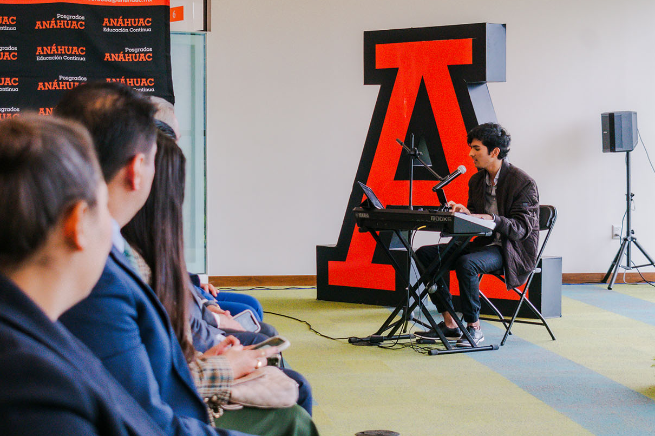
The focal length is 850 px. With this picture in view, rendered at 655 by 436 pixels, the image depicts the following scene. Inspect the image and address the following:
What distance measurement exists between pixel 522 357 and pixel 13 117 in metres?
4.52

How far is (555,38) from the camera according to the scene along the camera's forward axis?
329 inches

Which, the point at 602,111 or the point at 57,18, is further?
the point at 602,111

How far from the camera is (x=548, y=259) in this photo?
6373mm

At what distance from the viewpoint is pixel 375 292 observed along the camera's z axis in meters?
7.00

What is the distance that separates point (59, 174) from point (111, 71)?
501 centimetres

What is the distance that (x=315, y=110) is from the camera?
8208 mm

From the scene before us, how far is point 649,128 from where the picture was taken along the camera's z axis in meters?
8.52

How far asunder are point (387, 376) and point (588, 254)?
14.8 feet

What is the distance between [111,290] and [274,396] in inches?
31.1

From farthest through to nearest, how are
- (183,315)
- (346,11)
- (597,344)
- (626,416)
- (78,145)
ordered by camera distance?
(346,11)
(597,344)
(626,416)
(183,315)
(78,145)

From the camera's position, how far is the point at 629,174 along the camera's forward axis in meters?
8.21

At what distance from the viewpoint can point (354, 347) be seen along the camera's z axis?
5.37 m

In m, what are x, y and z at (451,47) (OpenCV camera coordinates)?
(0.95, -1.31, 6.68)

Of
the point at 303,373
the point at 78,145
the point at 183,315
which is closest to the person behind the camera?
the point at 78,145

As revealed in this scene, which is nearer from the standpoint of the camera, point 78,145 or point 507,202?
point 78,145

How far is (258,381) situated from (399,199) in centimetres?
487

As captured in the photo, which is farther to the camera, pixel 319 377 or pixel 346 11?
pixel 346 11

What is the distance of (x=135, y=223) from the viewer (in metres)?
2.02

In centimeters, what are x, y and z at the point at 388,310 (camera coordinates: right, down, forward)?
(50, 75, 691)

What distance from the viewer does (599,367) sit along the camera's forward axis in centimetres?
491

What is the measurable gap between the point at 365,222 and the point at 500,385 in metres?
1.45

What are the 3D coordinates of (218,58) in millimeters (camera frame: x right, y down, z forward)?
(-1039, -1518, 8144)
